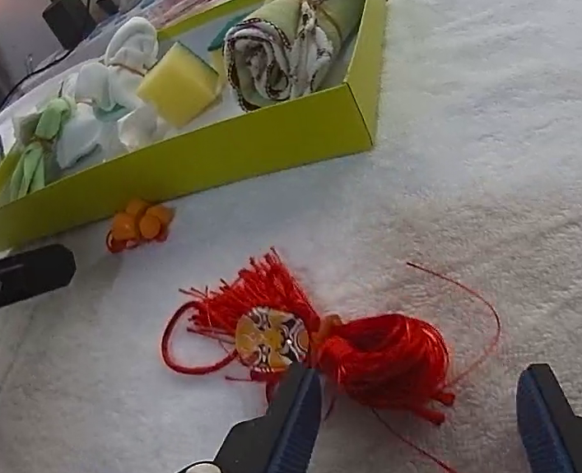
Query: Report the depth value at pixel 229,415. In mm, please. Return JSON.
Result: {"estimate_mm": 157}
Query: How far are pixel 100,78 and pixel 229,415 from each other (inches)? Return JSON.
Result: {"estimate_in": 8.8}
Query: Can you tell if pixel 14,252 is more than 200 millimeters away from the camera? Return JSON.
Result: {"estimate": true}
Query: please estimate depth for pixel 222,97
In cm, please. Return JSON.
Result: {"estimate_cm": 28.4}
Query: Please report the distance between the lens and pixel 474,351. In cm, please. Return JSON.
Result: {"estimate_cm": 13.2}
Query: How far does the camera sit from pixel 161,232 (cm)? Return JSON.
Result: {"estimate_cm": 23.7}
